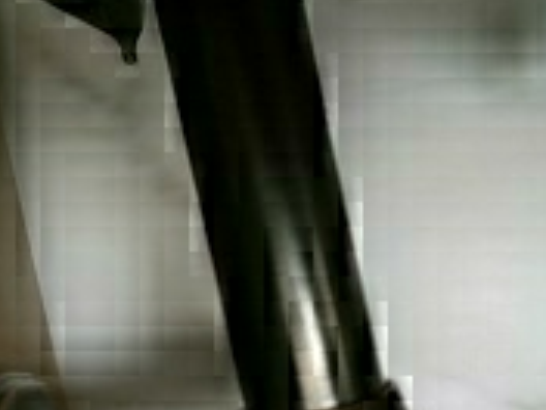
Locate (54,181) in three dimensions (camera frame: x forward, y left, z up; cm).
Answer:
(21.6, 5.0, 0.5)

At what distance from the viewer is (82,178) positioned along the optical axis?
0.22m

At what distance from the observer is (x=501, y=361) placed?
0.720ft

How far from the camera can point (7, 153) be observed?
0.21m

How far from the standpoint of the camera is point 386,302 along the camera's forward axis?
0.717ft

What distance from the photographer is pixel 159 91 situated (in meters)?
0.22

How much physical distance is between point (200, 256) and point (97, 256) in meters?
0.02

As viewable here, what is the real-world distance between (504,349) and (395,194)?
43mm

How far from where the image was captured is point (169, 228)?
217 millimetres

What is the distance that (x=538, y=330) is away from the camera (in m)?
0.22

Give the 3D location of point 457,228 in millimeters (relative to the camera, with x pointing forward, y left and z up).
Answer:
(219, -41, -5)

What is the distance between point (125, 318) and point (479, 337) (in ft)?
0.26

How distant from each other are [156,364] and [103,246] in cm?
3.0

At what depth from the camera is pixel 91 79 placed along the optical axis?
8.50 inches

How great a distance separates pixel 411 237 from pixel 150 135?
63 millimetres

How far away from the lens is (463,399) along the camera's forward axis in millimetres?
219

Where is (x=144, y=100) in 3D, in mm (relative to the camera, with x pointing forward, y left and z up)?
(217, 29, 24)
